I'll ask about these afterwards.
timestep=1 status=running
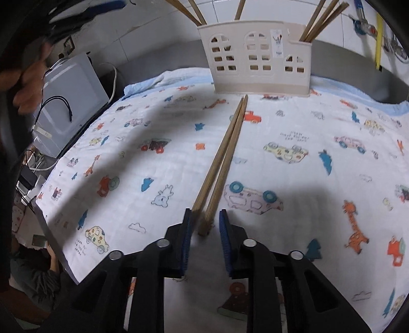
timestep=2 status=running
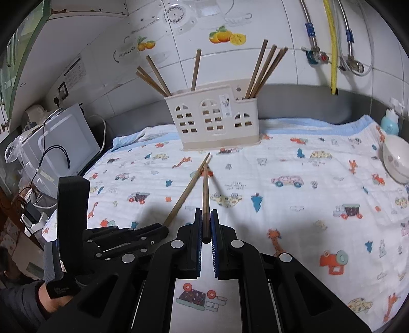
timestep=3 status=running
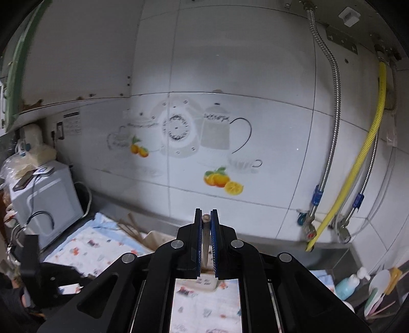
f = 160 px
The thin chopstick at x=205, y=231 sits 4.4 inches from the camera.
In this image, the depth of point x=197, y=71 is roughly 11.6 inches.
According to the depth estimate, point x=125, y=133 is 15.9 inches from the camera.
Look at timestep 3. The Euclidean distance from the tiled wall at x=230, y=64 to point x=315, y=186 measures 13.5 inches.
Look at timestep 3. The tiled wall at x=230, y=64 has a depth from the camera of 10.7 inches.
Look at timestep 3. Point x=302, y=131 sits 11.2 inches from the camera.
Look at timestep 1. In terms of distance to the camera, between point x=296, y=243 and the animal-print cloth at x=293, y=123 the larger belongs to the animal-print cloth at x=293, y=123.
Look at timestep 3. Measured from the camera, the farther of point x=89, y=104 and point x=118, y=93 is point x=89, y=104.
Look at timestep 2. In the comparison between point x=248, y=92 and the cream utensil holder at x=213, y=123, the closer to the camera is point x=248, y=92.
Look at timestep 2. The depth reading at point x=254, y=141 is 13.4 inches.
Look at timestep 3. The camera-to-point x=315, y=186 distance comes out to 12.5 inches.
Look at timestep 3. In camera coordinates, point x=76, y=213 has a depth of 19.5 inches.
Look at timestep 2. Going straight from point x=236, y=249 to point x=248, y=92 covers 11.1 inches.
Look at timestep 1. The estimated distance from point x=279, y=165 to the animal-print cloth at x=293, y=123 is 3.2 inches.
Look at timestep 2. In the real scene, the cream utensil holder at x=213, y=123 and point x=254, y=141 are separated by 4.0 inches, point to point.
